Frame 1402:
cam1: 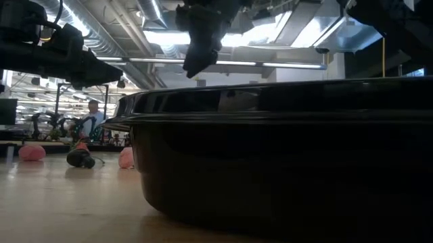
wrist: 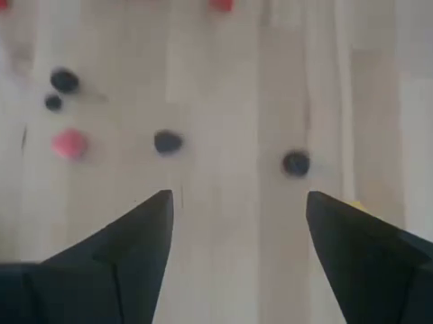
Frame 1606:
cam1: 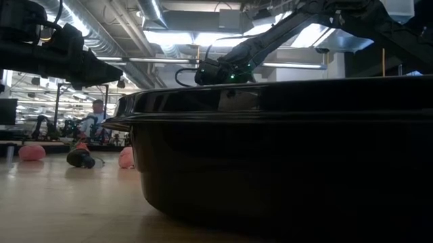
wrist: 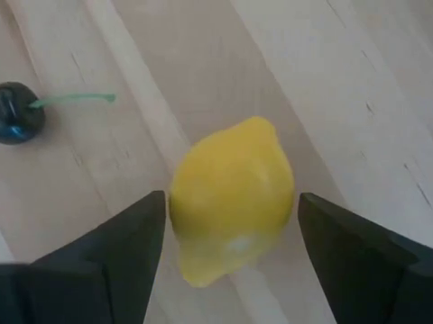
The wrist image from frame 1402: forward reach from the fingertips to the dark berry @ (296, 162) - 6.2 inches
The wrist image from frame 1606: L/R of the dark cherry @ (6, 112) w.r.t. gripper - left
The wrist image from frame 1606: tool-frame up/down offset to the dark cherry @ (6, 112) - up by 1.3 inches
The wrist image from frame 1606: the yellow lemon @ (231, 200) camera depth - 3.7 inches
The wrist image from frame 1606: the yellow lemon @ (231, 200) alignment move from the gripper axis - left by 0.1 inches / up by 0.4 inches
